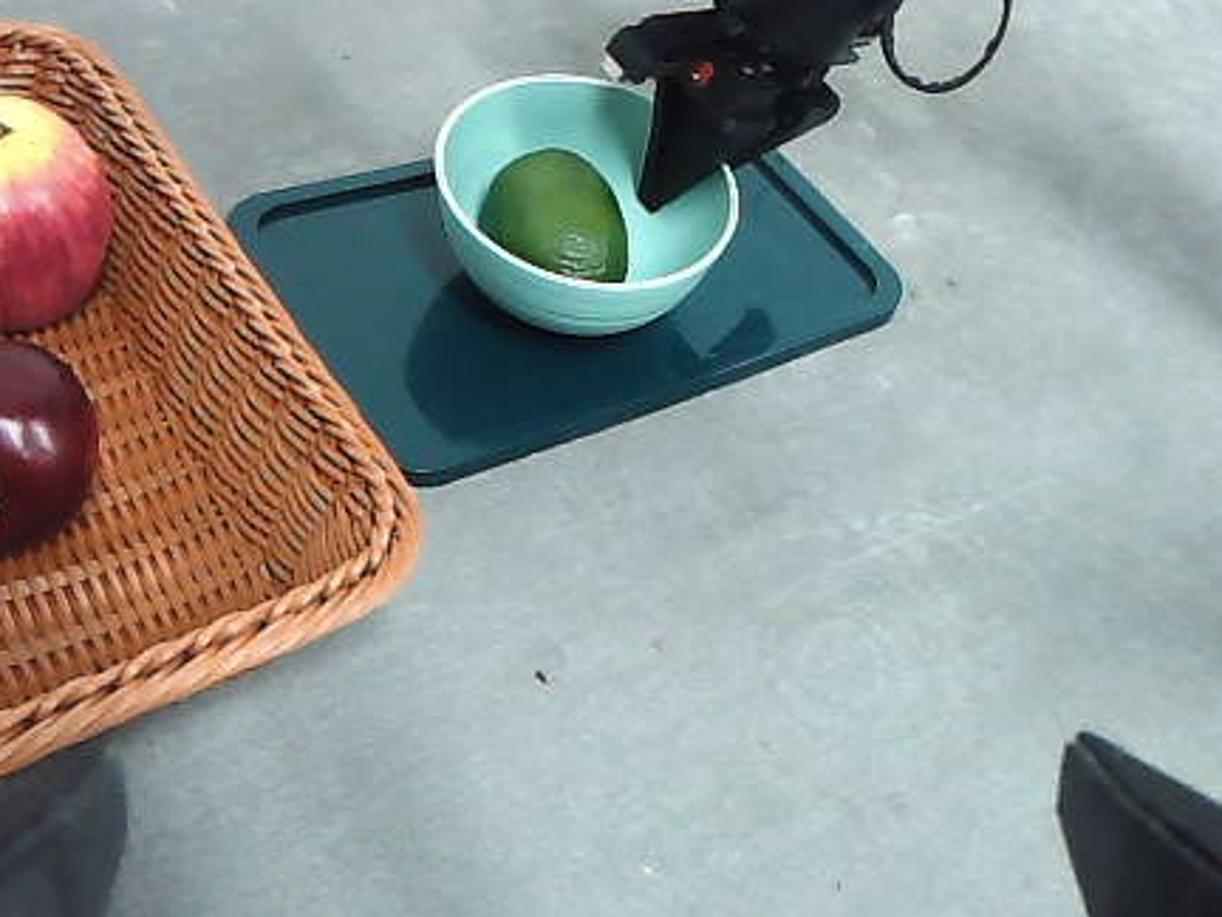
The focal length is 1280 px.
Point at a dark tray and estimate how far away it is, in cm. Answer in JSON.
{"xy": [468, 389], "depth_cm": 49.2}
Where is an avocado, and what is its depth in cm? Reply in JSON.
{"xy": [550, 213], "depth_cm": 50.0}
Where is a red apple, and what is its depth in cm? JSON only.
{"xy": [1, 199], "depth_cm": 41.4}
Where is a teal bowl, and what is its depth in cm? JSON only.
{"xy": [598, 120], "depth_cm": 53.6}
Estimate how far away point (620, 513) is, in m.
0.472
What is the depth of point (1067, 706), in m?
0.455
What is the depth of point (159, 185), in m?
0.448
